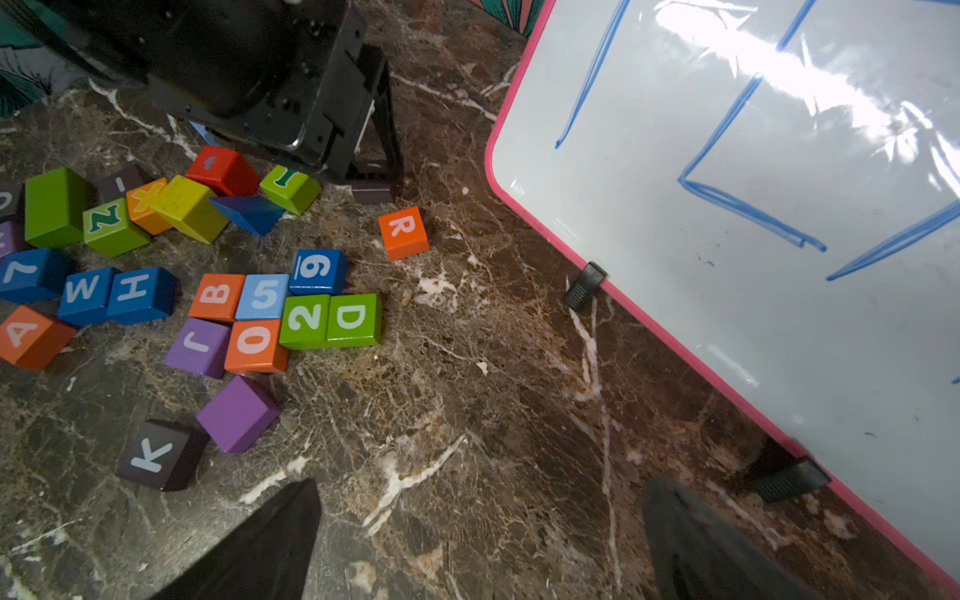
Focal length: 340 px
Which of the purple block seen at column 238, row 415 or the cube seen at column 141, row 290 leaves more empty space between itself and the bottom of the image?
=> the cube
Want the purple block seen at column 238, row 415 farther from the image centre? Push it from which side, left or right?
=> right
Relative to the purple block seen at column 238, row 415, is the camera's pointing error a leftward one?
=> no
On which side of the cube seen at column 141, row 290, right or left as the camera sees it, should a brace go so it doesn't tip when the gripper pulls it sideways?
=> right
